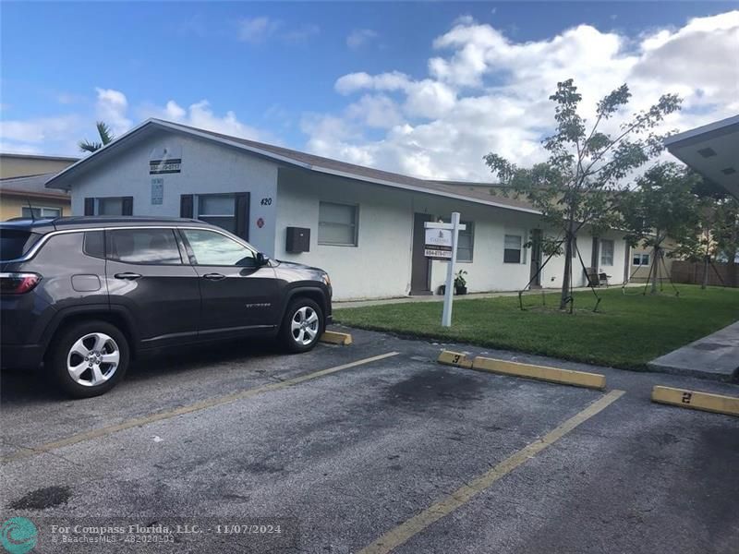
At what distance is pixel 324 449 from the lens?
431 cm

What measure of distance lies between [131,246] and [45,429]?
205 centimetres

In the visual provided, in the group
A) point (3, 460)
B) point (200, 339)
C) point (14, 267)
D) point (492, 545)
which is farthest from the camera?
point (200, 339)

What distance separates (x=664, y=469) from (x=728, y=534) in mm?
905

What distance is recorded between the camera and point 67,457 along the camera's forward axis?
4055 mm

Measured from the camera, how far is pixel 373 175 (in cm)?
1389

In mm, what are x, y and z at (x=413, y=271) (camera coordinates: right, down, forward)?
(1224, -142, 15648)

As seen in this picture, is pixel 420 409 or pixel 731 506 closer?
pixel 731 506

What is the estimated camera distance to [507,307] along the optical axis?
44.7ft

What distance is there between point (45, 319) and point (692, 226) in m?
20.1

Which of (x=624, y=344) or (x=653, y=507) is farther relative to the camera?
(x=624, y=344)

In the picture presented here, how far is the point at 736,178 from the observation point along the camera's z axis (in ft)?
34.8

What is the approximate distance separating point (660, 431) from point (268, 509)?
349 centimetres

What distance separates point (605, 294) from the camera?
19875mm

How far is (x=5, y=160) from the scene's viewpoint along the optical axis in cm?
3197

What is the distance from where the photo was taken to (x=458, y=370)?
6.94 m

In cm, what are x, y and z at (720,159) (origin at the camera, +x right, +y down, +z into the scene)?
(561, -188, 895)

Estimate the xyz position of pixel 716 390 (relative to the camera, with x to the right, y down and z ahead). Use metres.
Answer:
(3.87, 1.26, 6.26)

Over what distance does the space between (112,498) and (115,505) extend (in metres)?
0.11

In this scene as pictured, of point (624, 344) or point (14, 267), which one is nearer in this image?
point (14, 267)

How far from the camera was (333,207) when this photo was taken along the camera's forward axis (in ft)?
43.4

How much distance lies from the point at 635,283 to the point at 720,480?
98.3 feet

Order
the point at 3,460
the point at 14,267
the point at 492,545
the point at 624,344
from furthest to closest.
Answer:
the point at 624,344, the point at 14,267, the point at 3,460, the point at 492,545
